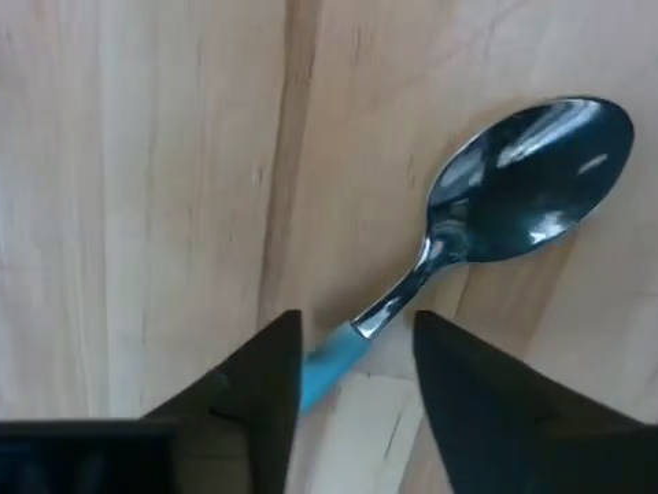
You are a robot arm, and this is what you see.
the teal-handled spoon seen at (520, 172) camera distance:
9 cm
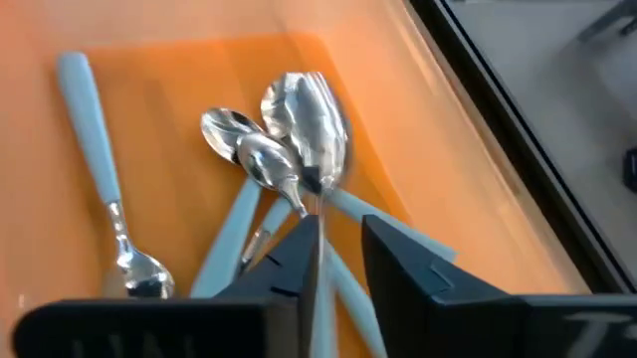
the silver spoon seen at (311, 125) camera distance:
17 cm
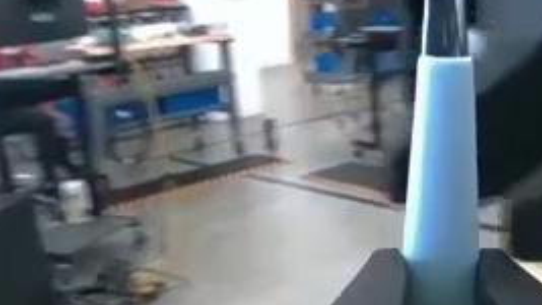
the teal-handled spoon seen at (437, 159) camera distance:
10 cm
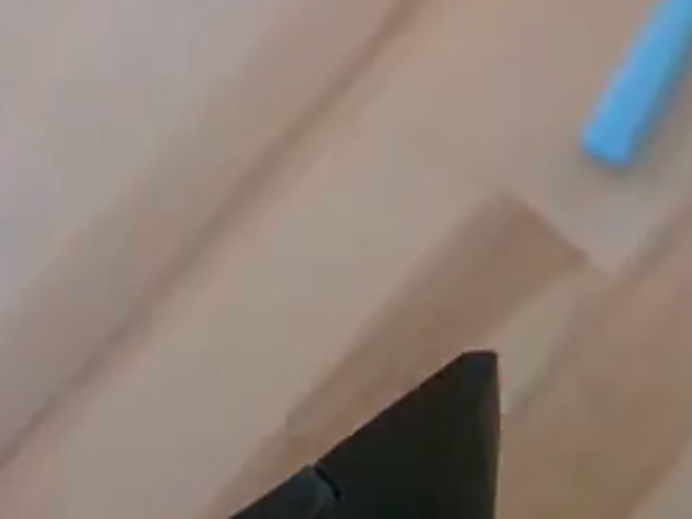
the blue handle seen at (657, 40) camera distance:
24 cm
